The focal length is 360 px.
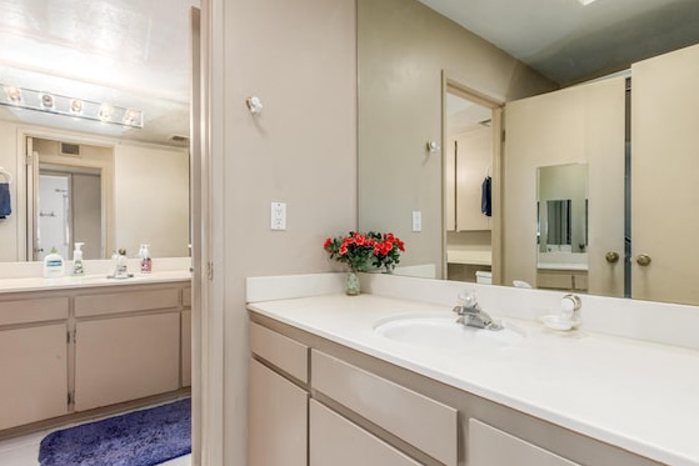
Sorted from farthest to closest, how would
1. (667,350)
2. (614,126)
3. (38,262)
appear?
1. (38,262)
2. (614,126)
3. (667,350)

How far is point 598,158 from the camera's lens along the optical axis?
1067mm

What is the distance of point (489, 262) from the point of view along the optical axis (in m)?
1.34

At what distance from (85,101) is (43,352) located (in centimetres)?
175

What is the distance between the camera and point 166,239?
2.95 meters

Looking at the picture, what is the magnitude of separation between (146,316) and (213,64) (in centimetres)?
173

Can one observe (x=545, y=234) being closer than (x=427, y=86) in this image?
Yes

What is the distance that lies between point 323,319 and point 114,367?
1.85 metres

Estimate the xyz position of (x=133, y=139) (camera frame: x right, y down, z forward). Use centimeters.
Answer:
(-167, -72, 288)

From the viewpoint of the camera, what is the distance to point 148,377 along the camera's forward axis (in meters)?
2.40

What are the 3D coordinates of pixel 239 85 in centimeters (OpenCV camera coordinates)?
(-45, -60, 152)

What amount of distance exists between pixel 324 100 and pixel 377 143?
326 mm

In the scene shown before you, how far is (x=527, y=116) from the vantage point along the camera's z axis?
1.23 metres

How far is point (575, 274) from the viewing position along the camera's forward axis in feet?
3.59

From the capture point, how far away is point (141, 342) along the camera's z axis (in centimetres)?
239

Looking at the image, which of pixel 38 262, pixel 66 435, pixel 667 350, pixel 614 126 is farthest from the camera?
pixel 38 262

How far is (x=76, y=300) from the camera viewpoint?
2193mm

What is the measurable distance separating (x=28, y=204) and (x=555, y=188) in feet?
10.1

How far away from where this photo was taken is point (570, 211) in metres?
1.14

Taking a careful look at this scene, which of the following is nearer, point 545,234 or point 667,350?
point 667,350

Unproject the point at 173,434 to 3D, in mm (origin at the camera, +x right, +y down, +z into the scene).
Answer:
(-1013, 1162, 2088)

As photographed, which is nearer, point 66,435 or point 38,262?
point 66,435

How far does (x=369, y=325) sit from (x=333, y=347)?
15cm
